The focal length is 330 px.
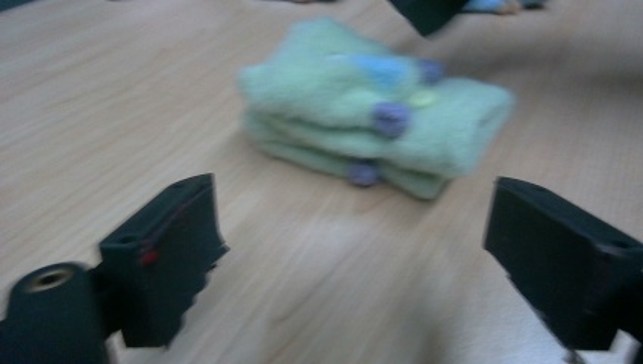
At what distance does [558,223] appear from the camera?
68 millimetres

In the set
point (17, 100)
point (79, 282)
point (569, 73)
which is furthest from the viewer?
point (17, 100)

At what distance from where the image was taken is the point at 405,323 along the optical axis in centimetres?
11.3

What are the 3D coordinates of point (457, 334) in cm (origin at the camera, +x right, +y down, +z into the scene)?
(4.6, 5.1, 10.9)

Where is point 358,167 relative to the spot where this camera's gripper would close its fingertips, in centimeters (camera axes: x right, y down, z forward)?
(0.7, -1.3, 3.8)

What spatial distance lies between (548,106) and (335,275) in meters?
0.162

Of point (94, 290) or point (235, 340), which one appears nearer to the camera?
point (94, 290)

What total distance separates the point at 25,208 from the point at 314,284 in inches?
5.94

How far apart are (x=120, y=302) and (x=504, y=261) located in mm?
90

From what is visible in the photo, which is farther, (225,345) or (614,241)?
(225,345)

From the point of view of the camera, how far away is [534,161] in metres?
0.161

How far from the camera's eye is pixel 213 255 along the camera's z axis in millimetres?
89

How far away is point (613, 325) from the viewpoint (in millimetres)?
63

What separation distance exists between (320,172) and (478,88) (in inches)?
3.15

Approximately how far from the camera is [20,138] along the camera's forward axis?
7.92 inches

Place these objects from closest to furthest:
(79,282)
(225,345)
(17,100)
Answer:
(79,282) < (225,345) < (17,100)

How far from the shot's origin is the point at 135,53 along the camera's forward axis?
10.67 inches

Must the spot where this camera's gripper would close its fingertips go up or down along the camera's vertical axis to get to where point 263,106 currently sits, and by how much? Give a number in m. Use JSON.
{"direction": "up", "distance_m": 0.040}

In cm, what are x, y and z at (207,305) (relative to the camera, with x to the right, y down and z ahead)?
(-4.2, 4.6, 12.2)

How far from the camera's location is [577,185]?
5.87 inches

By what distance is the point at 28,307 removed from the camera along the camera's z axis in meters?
0.055

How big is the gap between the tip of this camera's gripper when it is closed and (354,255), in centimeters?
3.1

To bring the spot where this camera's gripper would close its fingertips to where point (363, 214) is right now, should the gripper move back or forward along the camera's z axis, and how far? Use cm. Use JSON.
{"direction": "forward", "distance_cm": 3.3}

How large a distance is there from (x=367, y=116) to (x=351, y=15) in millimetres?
197

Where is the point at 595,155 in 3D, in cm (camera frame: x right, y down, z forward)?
(13.6, -1.3, 16.1)
